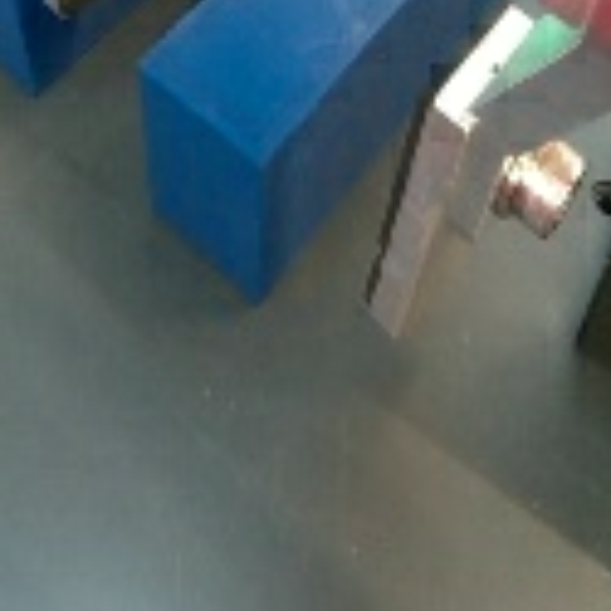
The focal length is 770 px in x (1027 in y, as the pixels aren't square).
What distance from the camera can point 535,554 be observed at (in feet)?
0.437

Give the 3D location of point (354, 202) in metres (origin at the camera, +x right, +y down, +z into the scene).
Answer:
(0.010, -0.016, 0.165)

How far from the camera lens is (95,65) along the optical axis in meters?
0.180

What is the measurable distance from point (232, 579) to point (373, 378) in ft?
0.128

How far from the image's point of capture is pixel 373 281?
0.146 metres

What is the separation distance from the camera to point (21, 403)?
13.8 centimetres

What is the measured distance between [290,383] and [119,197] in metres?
0.050

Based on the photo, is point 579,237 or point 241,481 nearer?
point 241,481

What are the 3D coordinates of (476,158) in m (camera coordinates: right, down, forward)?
(0.024, -0.016, 0.116)

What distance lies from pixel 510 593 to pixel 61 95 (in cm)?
12.4

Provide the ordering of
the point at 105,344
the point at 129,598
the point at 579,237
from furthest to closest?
the point at 579,237, the point at 105,344, the point at 129,598

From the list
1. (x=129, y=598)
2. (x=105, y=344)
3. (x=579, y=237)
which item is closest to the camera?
(x=129, y=598)

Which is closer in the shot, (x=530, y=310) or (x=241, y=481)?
(x=241, y=481)

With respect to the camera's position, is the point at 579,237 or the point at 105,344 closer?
the point at 105,344

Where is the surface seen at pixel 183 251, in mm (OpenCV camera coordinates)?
(-25, -8, 157)

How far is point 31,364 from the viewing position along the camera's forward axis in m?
0.141

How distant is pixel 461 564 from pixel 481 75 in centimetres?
5.9

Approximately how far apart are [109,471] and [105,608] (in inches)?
0.73

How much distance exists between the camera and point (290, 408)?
0.466ft

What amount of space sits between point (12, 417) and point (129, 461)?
0.077 feet

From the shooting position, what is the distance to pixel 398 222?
13.1cm

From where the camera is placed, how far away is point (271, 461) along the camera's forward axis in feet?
0.448

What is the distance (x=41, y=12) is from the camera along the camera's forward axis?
0.540ft
